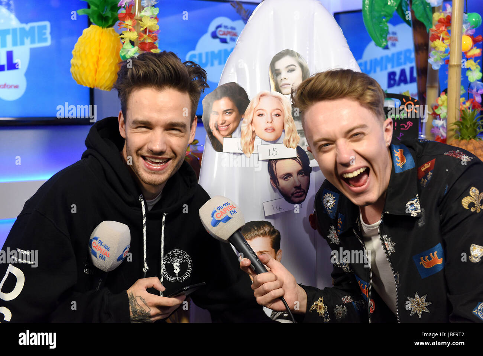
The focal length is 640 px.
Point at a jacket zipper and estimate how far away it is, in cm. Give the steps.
Position in the image: (389, 264)
Opposite edges: (381, 214), (399, 322)
Size in pixels = √((399 − 381)² + (322 − 214)²) = 109 px
Actual size ≈ 19.6 cm
Distance from the camera = focal length × actual size ÷ size in pixels = 640 × 19.6 ÷ 109 = 115.1 cm
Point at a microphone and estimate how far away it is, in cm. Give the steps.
Position in the image: (230, 232)
Opposite edges: (208, 200), (294, 322)
Size in pixels = √((294 − 208)² + (322 − 200)²) = 149 px
Actual size ≈ 25.4 cm
Distance from the camera = focal length × actual size ÷ size in pixels = 640 × 25.4 ÷ 149 = 109.1 cm
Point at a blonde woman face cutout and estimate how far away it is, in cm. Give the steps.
Position in the image: (268, 119)
Opposite edges: (267, 140), (269, 96)
Size in pixels = √((269 − 267)² + (140 − 96)²) = 44 px
Actual size ≈ 9.6 cm
Distance from the camera = focal length × actual size ÷ size in pixels = 640 × 9.6 ÷ 44 = 139.6 cm
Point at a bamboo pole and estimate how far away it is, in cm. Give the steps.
Position in the image: (431, 89)
Opposite edges: (428, 138), (437, 6)
Size in pixels = √((437 − 428)² + (138 − 6)²) = 132 px
Actual size ≈ 35.1 cm
Distance from the camera = focal length × actual size ÷ size in pixels = 640 × 35.1 ÷ 132 = 170.2 cm
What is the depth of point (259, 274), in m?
1.058
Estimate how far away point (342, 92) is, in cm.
115.0
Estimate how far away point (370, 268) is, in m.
1.200
